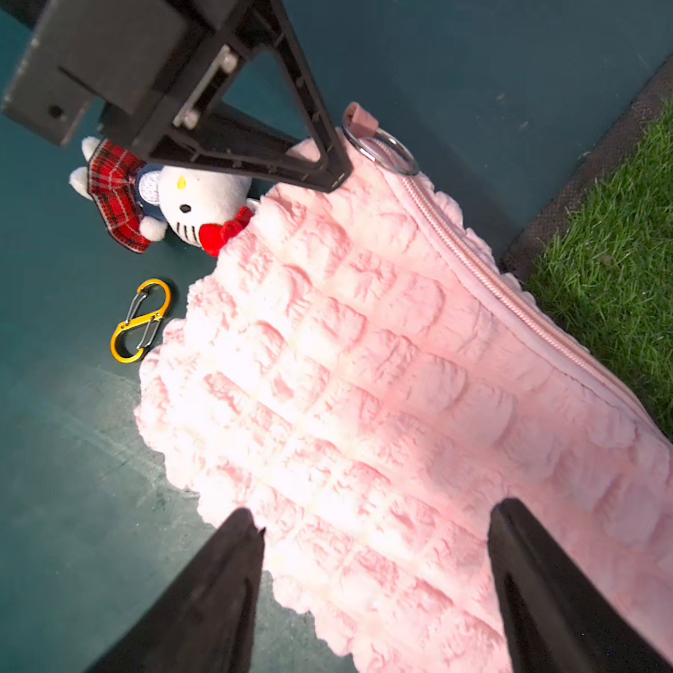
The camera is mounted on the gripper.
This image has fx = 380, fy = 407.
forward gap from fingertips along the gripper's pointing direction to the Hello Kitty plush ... 15 cm
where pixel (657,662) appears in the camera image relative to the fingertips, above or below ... below
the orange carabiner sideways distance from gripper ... 15 cm to the left
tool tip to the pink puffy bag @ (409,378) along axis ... 7 cm
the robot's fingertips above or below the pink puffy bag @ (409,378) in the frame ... below
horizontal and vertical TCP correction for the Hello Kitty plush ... 10 cm to the left / 5 cm up
